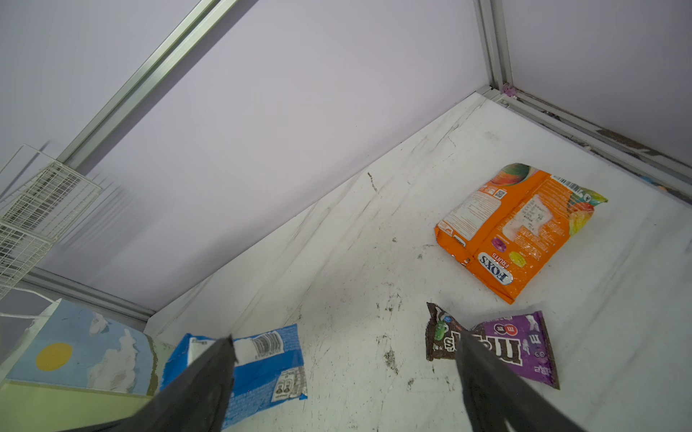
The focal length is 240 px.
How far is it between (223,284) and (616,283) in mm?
726

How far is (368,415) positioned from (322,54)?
534 millimetres

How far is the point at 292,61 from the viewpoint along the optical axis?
45.3 centimetres

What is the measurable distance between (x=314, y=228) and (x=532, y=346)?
1.380ft

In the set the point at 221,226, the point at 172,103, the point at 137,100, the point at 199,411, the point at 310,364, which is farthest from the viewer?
the point at 221,226

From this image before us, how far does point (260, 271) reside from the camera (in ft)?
1.927

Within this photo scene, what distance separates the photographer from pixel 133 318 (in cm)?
78.2

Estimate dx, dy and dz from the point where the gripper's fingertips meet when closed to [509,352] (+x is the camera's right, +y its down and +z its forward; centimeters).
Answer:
(16.6, 8.3, 14.4)

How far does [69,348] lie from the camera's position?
1.055 feet

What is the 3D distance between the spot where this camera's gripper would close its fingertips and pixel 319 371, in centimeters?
32.3

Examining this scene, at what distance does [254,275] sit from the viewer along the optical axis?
592mm

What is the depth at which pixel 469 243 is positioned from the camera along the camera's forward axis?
321mm

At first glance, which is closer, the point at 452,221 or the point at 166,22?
the point at 452,221

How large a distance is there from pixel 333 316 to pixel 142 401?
296mm

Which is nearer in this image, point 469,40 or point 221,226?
point 469,40

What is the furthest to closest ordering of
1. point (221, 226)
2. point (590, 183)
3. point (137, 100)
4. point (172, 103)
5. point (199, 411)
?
point (221, 226) → point (172, 103) → point (137, 100) → point (590, 183) → point (199, 411)

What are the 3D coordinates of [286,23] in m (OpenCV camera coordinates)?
(-0.096, -0.298, 0.417)

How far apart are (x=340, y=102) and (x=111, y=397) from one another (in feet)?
1.889

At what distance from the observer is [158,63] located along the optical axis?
1.326ft

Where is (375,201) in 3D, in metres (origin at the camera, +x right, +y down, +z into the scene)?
(0.068, -0.014, 0.499)

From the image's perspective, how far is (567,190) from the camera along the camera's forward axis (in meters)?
0.274

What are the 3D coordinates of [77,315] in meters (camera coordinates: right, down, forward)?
(-0.386, 0.147, 0.353)

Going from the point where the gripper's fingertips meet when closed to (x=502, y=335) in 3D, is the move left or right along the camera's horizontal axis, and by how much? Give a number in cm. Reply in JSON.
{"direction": "right", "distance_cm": 16.3}

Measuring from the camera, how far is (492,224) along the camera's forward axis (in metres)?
0.303

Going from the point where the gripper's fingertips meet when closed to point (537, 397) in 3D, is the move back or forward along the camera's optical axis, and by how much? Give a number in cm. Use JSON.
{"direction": "back", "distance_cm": 3.2}

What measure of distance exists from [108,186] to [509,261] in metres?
0.766
